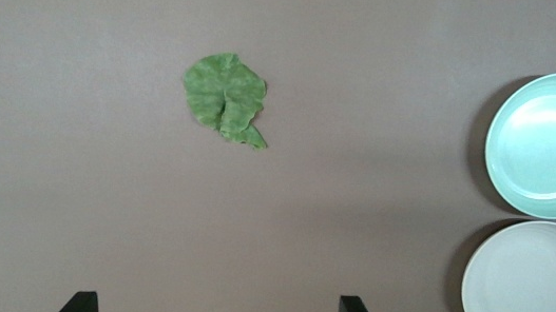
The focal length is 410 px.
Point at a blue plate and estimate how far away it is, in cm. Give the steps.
Location: (533, 135)
Endpoints: (532, 81), (532, 215)
Apparent size = 215 - 81 = 134 px
True size ≈ 18.2 cm
Depth = focal length * true size / apparent size = 410 * 18.2 / 134 = 55.7 cm
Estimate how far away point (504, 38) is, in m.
0.551
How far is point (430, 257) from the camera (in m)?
0.593
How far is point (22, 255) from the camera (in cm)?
61.2
